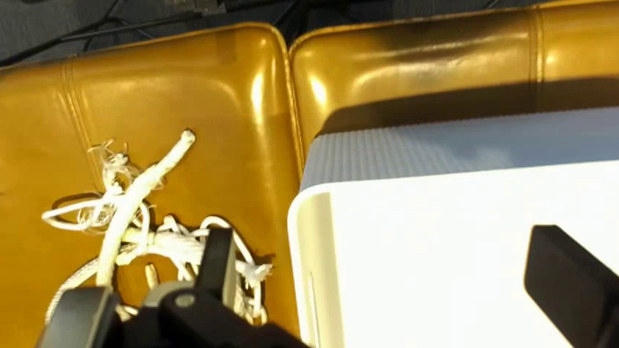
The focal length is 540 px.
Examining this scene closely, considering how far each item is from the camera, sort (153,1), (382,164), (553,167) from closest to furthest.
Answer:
(553,167) < (382,164) < (153,1)

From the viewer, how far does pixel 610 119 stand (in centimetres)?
44.3

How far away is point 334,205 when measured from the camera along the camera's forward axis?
534 millimetres

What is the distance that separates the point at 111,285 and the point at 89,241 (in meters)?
0.06

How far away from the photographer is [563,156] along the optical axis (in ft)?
1.22

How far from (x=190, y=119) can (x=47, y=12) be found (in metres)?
0.97

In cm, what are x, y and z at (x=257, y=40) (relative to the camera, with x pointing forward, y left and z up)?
(49.6, 4.8, 12.3)

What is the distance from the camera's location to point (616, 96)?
502 mm

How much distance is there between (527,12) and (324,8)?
67.0cm

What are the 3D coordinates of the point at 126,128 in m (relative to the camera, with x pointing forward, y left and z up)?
(0.539, 0.185, 0.046)

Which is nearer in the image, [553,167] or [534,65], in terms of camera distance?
[553,167]

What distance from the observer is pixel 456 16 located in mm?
517

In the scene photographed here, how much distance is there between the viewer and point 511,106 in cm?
51.3

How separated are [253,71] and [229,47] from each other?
0.108ft

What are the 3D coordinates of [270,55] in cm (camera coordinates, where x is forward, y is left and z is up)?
(49.4, 3.6, 10.8)

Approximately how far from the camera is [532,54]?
508mm

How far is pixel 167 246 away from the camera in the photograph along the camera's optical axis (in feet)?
1.83

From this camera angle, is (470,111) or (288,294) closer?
(470,111)

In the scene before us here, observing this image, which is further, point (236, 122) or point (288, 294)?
point (288, 294)

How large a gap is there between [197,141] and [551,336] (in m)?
0.40

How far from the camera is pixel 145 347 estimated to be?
0.11 meters

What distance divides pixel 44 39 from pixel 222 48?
0.99m

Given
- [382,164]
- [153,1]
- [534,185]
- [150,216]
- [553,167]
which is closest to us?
[553,167]
